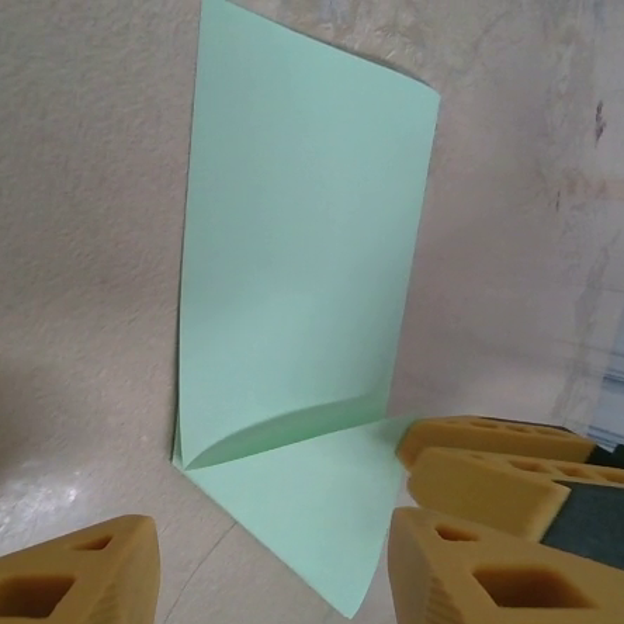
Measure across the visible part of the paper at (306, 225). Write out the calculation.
True span ≈ 14.9 cm
Endpoints: (282, 559), (320, 42)
Apparent span = √((320 − 282)² + (559 − 42)²) = 518 px
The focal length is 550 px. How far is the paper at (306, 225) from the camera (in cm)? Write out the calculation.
Depth = focal length × true span ÷ apparent span = 550 × 14.9 ÷ 518 = 15.8 cm
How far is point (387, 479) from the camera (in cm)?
22.2
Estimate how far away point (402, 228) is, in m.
0.18
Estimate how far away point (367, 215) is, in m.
0.16
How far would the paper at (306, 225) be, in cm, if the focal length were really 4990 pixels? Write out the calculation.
Depth = focal length × true span ÷ apparent span = 4990 × 14.9 ÷ 518 = 143.5 cm
